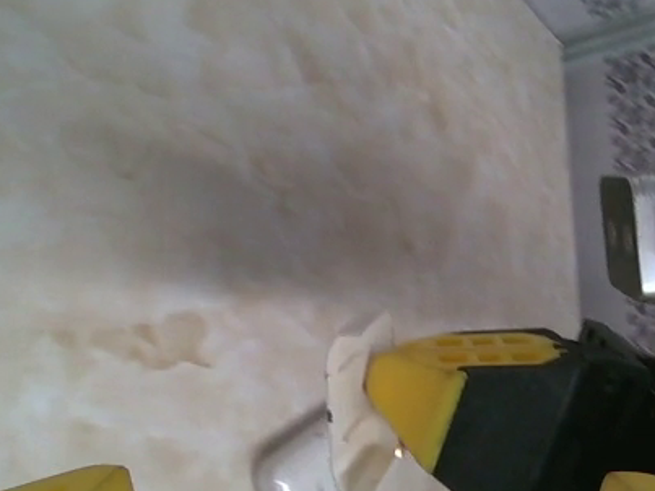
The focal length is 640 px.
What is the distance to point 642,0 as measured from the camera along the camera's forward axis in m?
0.808

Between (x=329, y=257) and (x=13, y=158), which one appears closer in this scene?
(x=13, y=158)

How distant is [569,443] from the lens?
0.626 feet

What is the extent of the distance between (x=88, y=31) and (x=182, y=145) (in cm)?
6.4

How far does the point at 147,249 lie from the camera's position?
291 mm

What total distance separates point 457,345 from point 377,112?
271 millimetres

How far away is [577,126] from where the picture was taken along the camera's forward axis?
0.879 m

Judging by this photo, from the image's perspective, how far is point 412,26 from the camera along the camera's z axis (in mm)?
517

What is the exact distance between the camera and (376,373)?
0.215 m

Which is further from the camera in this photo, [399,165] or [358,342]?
[399,165]

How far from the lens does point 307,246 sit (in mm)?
378

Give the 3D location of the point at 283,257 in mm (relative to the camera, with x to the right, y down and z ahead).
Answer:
(-24, 7, 360)

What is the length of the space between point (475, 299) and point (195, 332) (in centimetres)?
30.0

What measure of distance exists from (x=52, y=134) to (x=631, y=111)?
78.3 cm

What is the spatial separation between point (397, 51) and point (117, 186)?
0.282 metres

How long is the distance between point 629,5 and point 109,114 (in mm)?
769

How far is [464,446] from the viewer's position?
193mm

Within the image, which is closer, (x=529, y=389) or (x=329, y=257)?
(x=529, y=389)

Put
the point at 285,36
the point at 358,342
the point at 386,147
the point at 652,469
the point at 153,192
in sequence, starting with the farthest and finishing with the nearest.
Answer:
the point at 386,147
the point at 285,36
the point at 153,192
the point at 358,342
the point at 652,469

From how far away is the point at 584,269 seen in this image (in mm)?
818

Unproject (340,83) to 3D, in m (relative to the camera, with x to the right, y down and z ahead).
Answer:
(0.009, -0.107, 0.428)

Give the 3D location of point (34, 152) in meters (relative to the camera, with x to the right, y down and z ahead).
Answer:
(-0.114, -0.036, 0.257)

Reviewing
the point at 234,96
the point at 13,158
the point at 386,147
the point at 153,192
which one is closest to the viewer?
the point at 13,158
